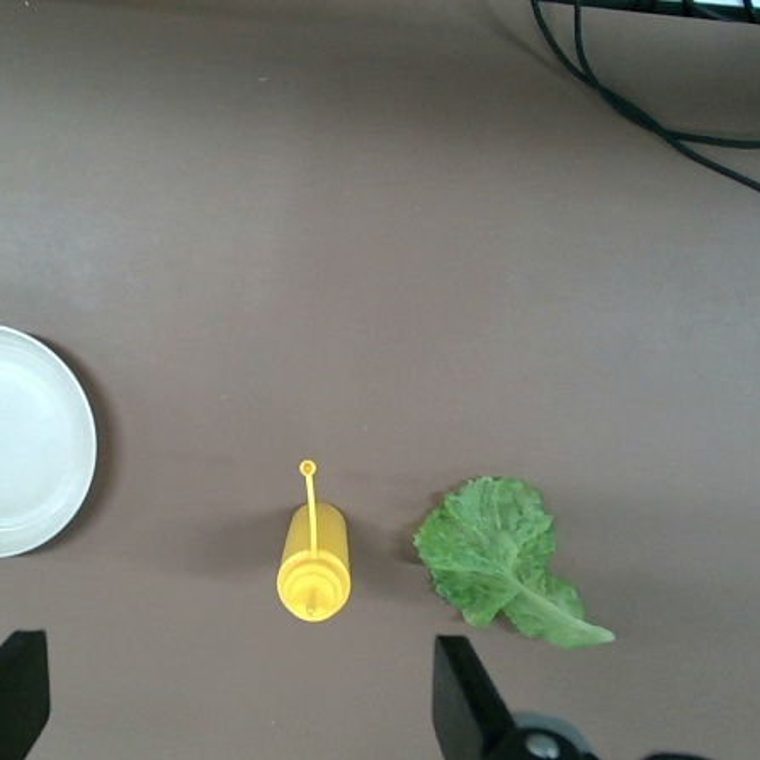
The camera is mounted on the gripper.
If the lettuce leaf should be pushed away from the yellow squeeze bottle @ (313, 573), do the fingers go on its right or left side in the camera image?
left

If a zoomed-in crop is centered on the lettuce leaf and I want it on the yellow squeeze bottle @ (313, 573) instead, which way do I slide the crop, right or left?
left

